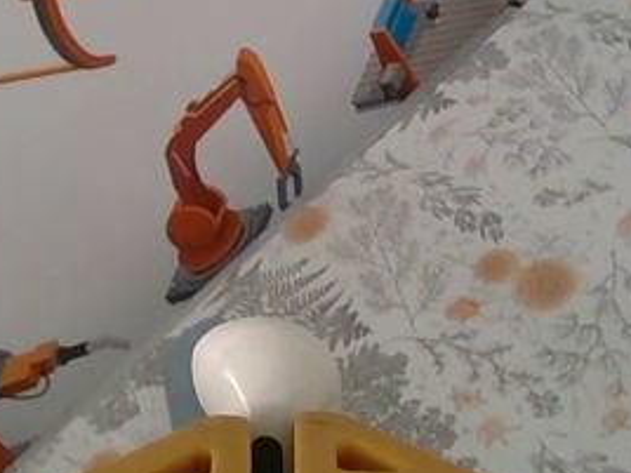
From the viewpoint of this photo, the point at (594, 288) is 59.1 centimetres away.
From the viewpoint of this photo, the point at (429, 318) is 63.4 centimetres away.
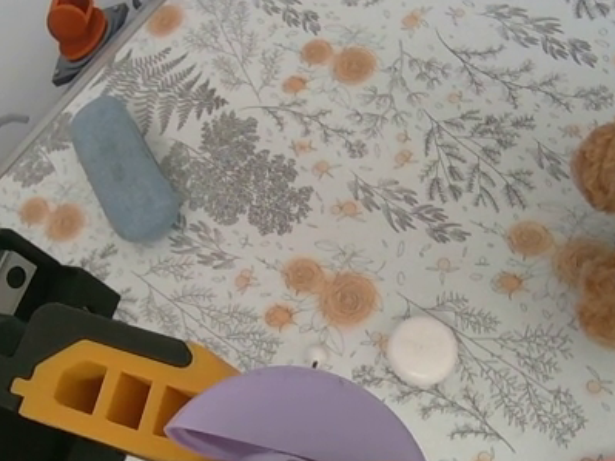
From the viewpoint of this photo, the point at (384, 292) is 47.4 centimetres away.
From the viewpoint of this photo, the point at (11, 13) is 61.4 centimetres away.
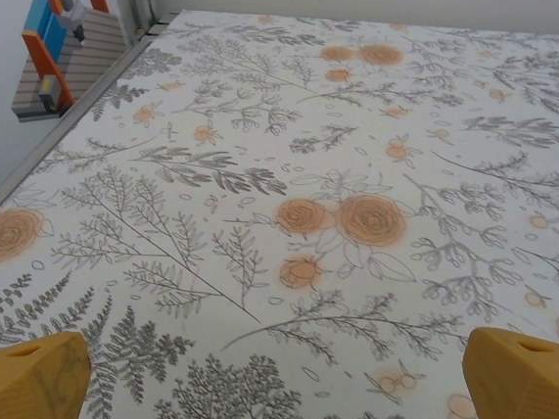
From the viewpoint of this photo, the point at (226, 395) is 16.6 centimetres away.
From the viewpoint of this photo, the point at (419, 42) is 37.6 centimetres away.
